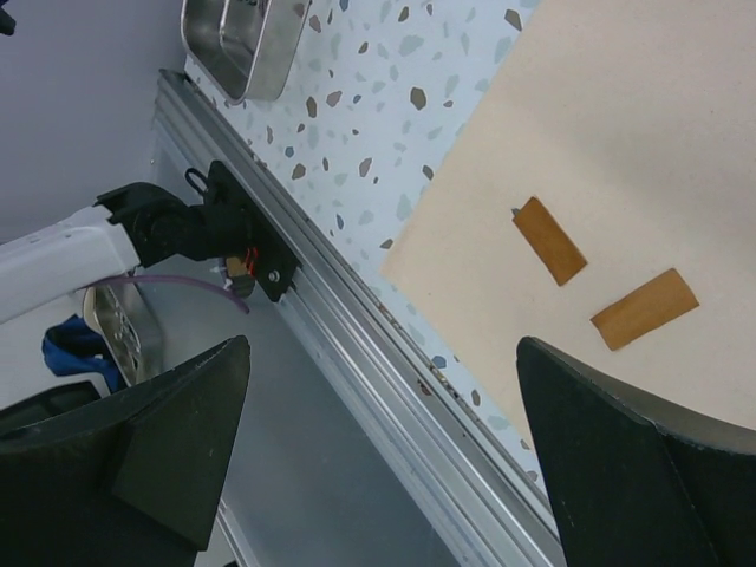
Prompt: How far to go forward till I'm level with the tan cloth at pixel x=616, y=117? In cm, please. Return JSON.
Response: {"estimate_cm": 16}

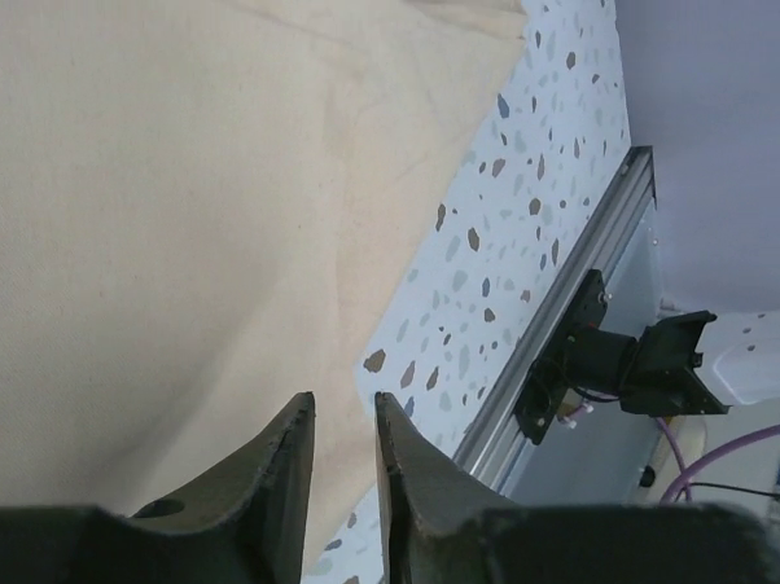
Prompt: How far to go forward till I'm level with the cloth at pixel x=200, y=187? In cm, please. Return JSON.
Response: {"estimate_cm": 6}

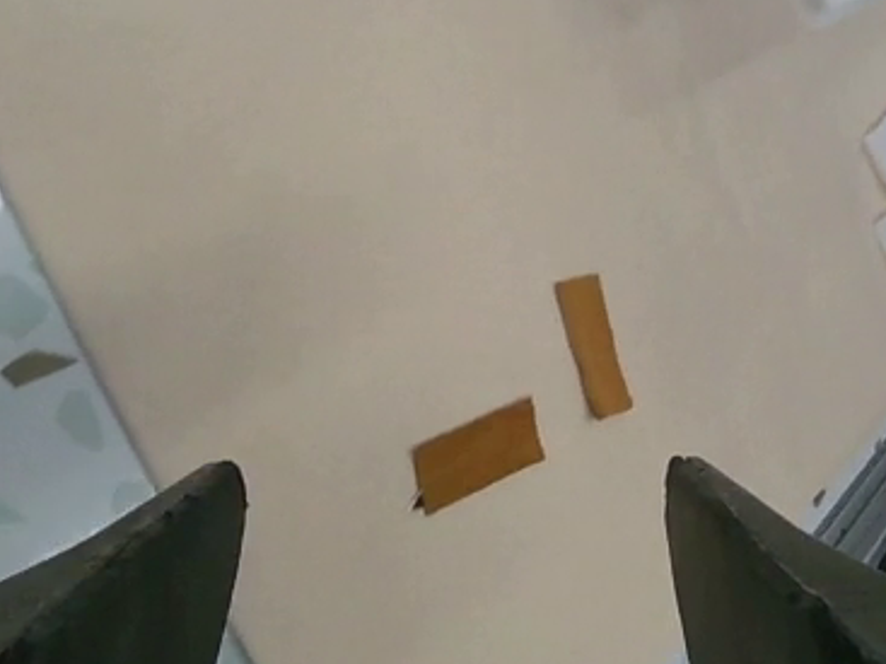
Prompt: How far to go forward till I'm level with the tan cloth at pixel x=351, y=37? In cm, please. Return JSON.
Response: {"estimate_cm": 20}

